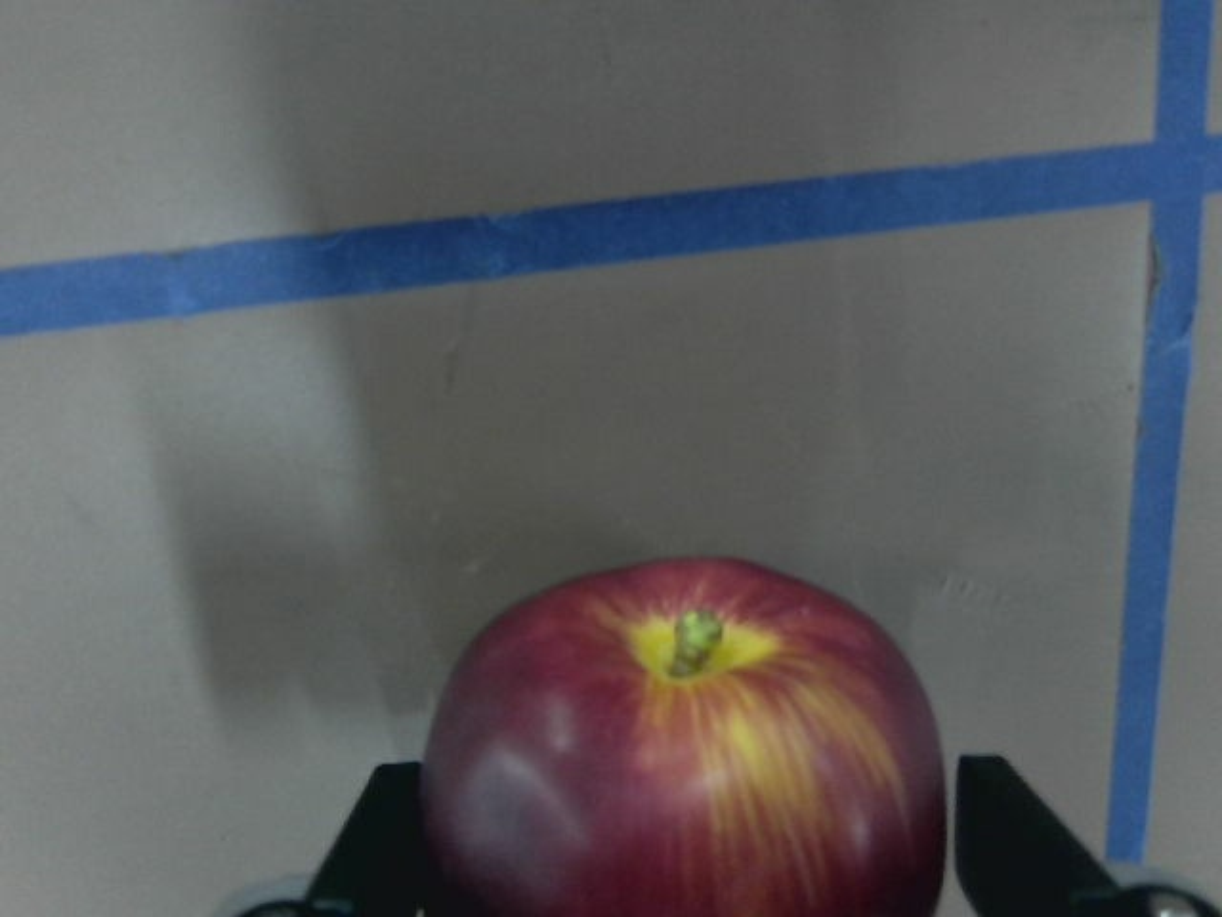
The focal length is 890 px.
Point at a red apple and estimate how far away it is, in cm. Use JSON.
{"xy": [757, 774], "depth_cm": 12.4}
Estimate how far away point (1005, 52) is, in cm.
14.9
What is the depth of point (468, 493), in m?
0.153
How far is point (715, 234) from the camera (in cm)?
14.9
